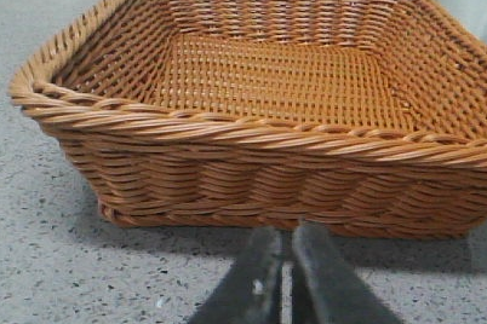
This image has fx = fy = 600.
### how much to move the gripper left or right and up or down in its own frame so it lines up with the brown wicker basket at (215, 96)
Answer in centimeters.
Left 4.2 cm and down 4.5 cm.

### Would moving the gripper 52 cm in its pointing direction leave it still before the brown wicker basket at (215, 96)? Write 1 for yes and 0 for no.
0

